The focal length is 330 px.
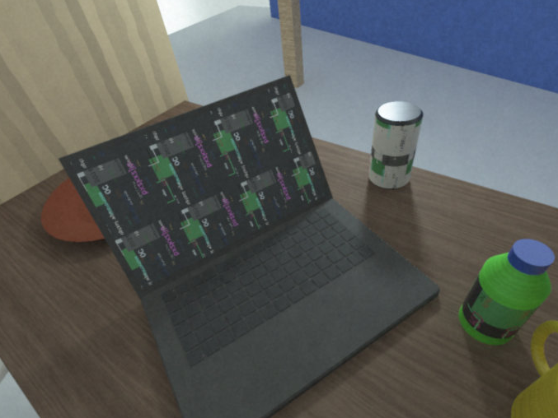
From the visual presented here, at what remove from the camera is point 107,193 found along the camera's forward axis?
0.398 meters

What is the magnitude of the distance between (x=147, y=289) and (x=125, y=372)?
10.0cm

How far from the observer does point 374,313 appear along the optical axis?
14.66 inches

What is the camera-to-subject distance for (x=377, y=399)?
318 millimetres

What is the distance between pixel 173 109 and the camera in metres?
0.853

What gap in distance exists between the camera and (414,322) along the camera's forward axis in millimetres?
371

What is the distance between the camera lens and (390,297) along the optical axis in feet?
1.262

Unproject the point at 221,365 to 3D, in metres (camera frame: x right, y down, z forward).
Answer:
(-0.062, 0.169, 0.347)

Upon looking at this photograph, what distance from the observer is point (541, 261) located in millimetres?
273

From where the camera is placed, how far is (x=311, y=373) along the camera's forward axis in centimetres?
33.1

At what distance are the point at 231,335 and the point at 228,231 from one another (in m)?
0.145

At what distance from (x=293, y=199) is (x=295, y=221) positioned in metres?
0.034

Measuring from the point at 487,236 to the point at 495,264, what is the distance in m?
0.167

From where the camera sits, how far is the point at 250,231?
1.554ft

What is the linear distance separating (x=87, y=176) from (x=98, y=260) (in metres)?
0.165

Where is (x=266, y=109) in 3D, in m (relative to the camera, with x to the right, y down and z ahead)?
(-0.017, -0.140, 0.468)

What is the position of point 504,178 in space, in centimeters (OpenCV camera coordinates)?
(129.0, -17.5, 189.6)

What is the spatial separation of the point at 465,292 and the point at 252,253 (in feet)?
0.891
